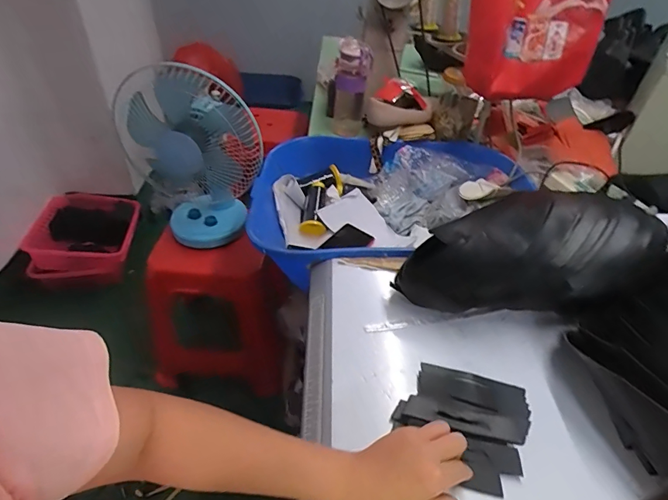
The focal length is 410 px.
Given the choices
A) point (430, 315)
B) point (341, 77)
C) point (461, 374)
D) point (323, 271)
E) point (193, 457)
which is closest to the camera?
point (193, 457)

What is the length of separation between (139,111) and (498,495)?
0.89 metres

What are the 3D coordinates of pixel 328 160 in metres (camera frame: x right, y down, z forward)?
(-0.014, -0.220, 1.007)

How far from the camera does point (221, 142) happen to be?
36.15 inches

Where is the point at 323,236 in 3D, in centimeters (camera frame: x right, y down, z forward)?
(-2.3, -3.0, 93.3)

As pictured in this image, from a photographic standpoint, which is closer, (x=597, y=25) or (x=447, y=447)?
(x=447, y=447)

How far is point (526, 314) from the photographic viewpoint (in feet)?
2.00

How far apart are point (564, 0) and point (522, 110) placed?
453mm

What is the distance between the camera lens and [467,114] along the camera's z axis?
1021mm

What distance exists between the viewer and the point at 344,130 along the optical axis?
3.694 ft

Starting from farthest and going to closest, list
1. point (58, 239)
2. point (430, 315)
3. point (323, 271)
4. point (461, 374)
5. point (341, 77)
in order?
point (58, 239)
point (341, 77)
point (323, 271)
point (430, 315)
point (461, 374)

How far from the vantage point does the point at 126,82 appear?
0.82m

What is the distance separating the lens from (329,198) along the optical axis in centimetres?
99.3

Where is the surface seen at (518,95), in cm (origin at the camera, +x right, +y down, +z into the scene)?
(39.3, -33.0, 86.8)

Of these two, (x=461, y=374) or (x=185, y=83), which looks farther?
(x=185, y=83)

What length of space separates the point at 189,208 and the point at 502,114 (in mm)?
858

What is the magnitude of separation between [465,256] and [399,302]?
127 millimetres

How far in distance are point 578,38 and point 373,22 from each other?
45.8 centimetres

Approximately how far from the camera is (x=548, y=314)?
60.6cm

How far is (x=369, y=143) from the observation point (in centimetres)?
101.8

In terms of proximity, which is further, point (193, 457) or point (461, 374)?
point (461, 374)

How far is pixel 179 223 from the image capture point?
1.14m

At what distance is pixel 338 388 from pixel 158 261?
72.9 centimetres
